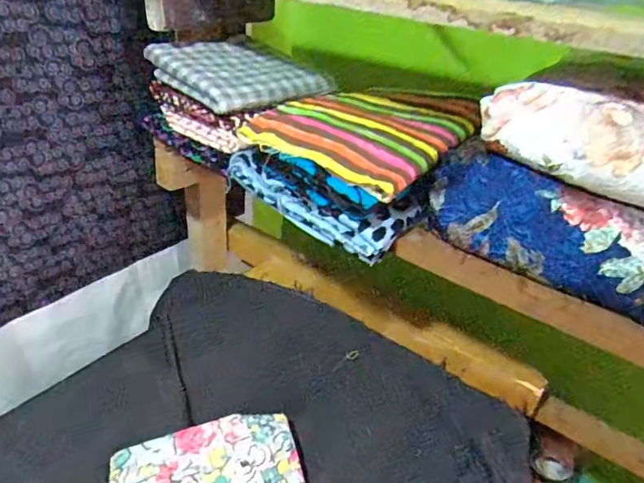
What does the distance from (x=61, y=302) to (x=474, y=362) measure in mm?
619

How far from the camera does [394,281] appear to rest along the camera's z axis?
0.73m

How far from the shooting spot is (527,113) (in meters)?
0.43

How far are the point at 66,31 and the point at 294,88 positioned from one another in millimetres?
295

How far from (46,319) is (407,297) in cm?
54.7

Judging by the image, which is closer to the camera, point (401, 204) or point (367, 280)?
point (401, 204)

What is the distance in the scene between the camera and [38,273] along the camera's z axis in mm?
685

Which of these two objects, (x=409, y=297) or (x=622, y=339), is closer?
(x=622, y=339)

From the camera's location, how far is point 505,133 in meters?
0.44

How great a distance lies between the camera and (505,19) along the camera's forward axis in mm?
396

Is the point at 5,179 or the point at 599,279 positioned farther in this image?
the point at 5,179

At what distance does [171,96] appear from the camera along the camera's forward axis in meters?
0.61

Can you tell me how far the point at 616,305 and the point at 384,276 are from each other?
35.1 centimetres

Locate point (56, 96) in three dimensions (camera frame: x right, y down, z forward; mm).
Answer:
(-343, -187, 624)

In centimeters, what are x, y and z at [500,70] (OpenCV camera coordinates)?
(24.9, -24.0, 71.2)

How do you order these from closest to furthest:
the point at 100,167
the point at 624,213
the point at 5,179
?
the point at 624,213 < the point at 5,179 < the point at 100,167

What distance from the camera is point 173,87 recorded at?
0.60 meters

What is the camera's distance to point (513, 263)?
1.509 feet

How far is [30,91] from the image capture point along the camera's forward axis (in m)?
0.60

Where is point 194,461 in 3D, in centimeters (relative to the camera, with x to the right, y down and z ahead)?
(-12.4, 21.3, 47.6)

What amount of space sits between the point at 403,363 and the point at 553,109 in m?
0.35

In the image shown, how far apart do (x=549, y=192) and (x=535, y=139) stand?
0.05 metres

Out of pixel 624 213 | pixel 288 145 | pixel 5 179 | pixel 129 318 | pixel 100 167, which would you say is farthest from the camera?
pixel 129 318
